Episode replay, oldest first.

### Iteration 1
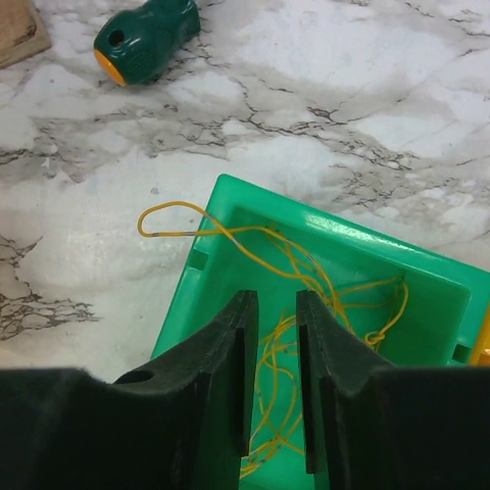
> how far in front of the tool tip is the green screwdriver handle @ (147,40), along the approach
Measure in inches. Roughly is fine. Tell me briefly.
About 5 inches.

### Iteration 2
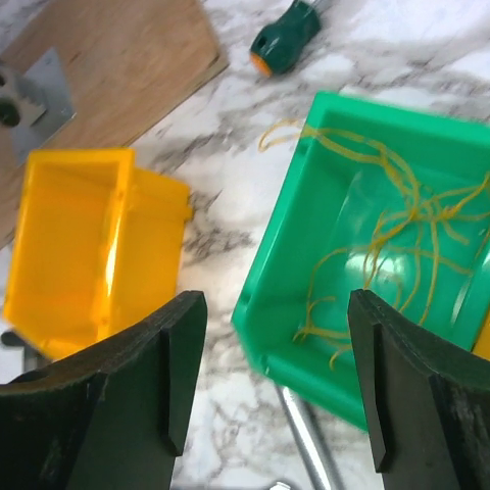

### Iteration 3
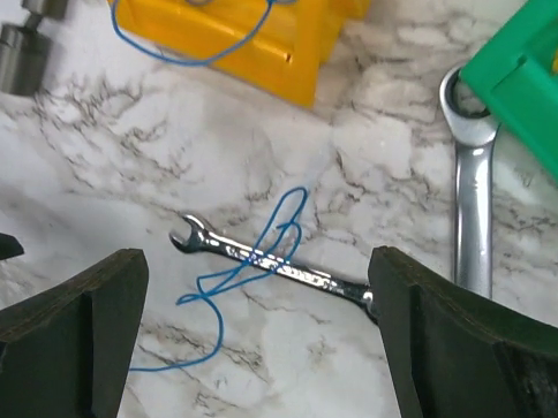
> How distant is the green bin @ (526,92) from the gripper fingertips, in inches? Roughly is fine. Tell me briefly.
Around 5 inches, I'd say.
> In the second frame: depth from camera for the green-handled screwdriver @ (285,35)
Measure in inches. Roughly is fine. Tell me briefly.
The depth is 12 inches.
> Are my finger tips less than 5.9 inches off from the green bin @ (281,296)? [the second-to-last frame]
yes
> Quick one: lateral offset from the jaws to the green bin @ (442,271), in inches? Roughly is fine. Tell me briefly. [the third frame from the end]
3 inches to the right, roughly.
